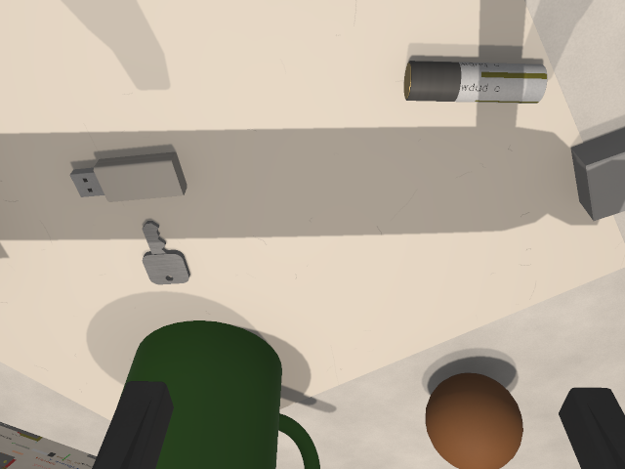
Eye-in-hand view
> Give me the depth of the surface at (x=390, y=163).
around 21.3 cm
> what depth is the plug at (x=132, y=178) at
around 20.8 cm
> In three-dimensional space, how far apart are the ball at (x=474, y=422) and the key at (x=163, y=259)?
around 19.0 cm
> Distance between the battery at (x=475, y=82) and the surface at (x=390, y=163) please
around 5.1 cm
> Checking: how far is the mug at (x=219, y=397) from the plug at (x=132, y=178)?
around 11.6 cm
